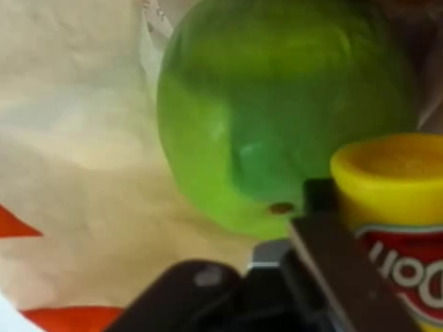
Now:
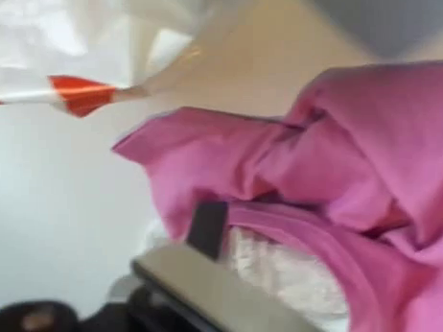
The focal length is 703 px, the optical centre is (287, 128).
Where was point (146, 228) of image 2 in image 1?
out of view
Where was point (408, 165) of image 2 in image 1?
out of view
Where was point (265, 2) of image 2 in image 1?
out of view
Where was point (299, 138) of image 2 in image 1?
out of view
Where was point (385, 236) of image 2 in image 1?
out of view
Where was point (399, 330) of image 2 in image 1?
out of view
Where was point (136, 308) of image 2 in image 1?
on the gripper
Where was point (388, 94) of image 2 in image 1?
out of view
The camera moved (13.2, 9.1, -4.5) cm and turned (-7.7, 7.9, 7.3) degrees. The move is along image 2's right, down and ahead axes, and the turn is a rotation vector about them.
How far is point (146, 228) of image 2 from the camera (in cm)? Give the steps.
Same point in image 1: out of view, so can't triangulate
Estimated depth ≈ 47.7 cm
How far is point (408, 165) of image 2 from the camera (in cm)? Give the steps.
Same point in image 1: out of view, so can't triangulate
Estimated depth ≈ 30.7 cm
